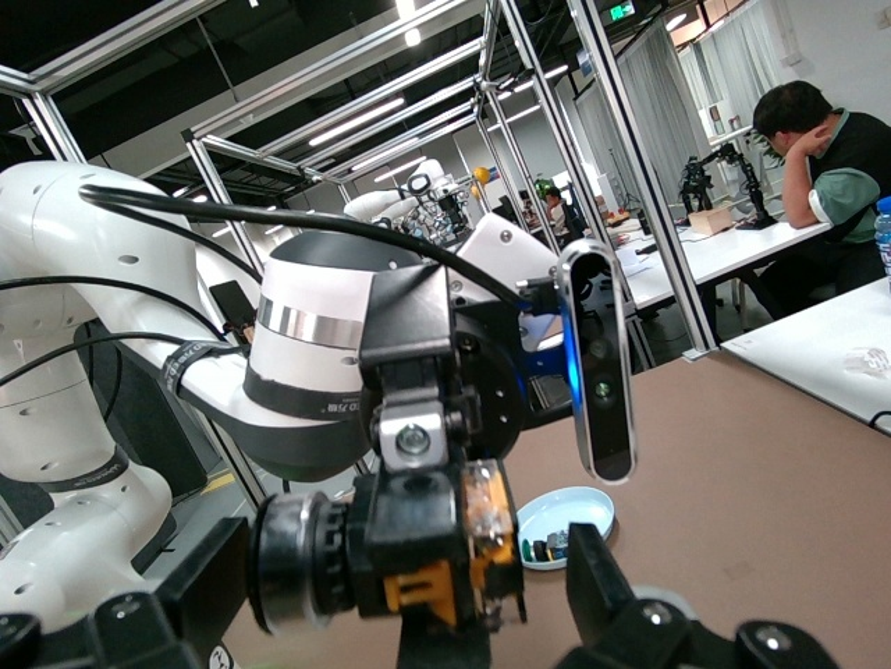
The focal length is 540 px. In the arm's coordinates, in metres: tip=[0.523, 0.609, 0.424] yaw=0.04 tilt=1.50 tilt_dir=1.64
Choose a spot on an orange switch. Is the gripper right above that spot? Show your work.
Orange switch: pixel (440, 591)
Where the gripper would land: (413, 533)
Gap right in the picture ≈ 0.006 m
Gap up in the picture ≈ -0.026 m
Picture right, in the arm's axes = (cos(yaw), sin(yaw)) = (cos(0.04), sin(0.04)) = (0.999, 0.040)
Picture up, in the arm's axes = (-sin(yaw), cos(yaw)) = (-0.040, 0.999)
Move = gap right · picture right + gap up · picture up = 0.006 · (0.999, 0.040) + (-0.026) · (-0.040, 0.999) = (0.007, -0.026) m
Target = tip + move = (0.523, 0.609) + (0.007, -0.026) = (0.530, 0.583) m
Length of the move = √(0.007² + (-0.026)²) = 0.027 m
Lined up (within 0.02 m)? 0.027 ≥ 0.02, so no
